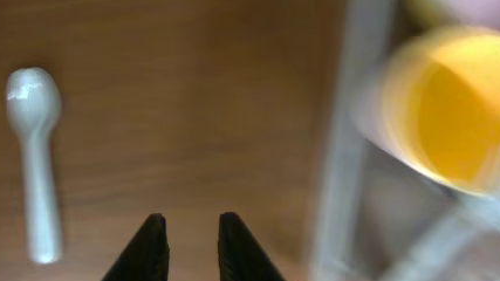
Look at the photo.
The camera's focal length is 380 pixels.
Looking down the gripper's axis, the fingertips are behind the pale utensil near <33, 96> by 22cm.
Distance from the claw tips to the yellow cup is estimated at 18cm.
Relative to my fingers, the pale utensil near <33, 96> is on my left.
